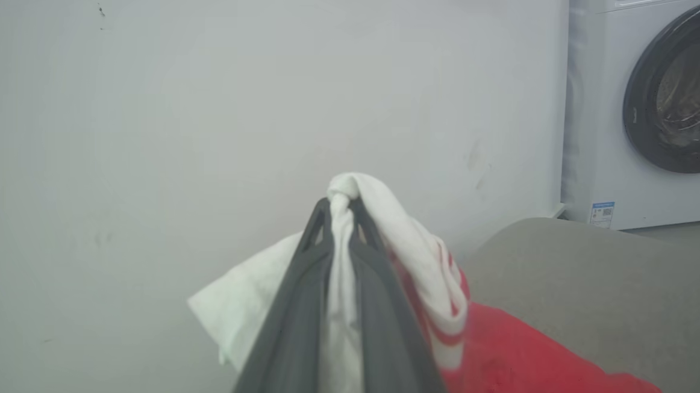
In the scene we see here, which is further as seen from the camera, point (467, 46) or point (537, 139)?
point (537, 139)

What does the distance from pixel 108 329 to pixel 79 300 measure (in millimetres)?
54

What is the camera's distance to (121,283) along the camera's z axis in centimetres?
37.5

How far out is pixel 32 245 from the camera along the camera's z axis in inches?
12.62

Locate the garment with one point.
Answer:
(425, 266)

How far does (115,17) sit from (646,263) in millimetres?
835

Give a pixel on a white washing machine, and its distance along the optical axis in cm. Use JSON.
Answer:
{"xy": [653, 98], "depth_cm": 68.7}

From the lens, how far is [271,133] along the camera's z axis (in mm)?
438

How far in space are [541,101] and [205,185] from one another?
2.881 ft

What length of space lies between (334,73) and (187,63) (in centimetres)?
21.2

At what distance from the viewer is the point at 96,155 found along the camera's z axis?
33.6 centimetres

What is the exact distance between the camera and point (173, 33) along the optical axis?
1.161 feet

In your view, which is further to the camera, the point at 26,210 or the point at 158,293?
the point at 158,293

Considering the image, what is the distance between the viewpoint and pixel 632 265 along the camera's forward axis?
0.465 meters

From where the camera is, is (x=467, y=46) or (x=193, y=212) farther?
(x=467, y=46)

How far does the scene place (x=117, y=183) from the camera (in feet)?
1.156

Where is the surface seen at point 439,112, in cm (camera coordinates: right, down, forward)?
(18.6, -17.6, 60.8)

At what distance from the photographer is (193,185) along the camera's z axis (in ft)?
1.302

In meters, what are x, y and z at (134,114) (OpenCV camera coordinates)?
(-0.262, -0.100, 0.349)
